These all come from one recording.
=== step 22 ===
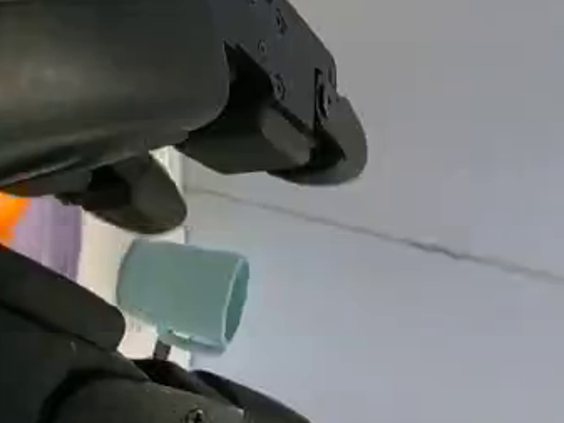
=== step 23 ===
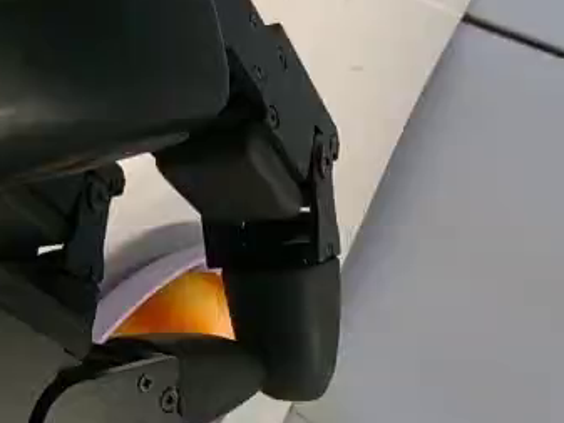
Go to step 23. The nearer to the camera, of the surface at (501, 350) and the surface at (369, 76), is the surface at (369, 76).
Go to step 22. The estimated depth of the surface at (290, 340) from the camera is 699 millimeters.
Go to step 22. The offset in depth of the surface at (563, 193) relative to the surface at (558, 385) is -97 millimeters.
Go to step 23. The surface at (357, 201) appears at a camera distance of 549 millimeters.
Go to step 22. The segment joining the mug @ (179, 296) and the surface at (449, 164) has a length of 231 millimeters.
